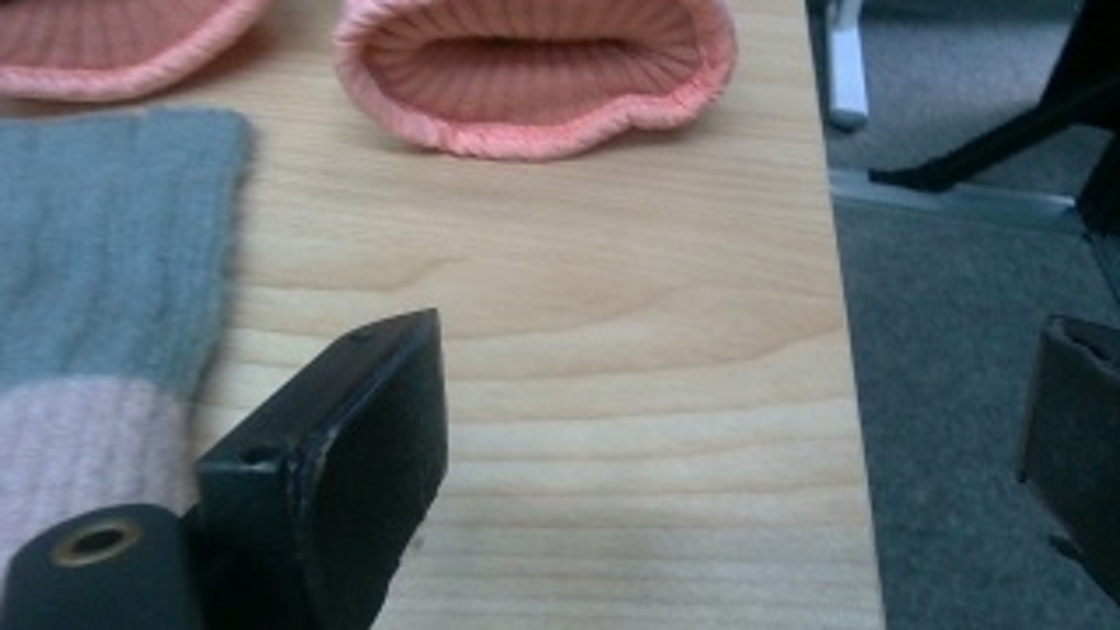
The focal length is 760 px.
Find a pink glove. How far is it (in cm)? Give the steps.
Pixel: (537, 33)
Edges: (337, 31), (733, 31)
Apparent size = 733 - 337 = 396 px
Real size ~ 9.5 cm
Distance from the camera = focal length * real size / apparent size = 760 * 9.5 / 396 = 18.2 cm
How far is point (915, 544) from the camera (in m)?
0.816
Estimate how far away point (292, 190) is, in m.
0.188
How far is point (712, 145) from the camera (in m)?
0.217
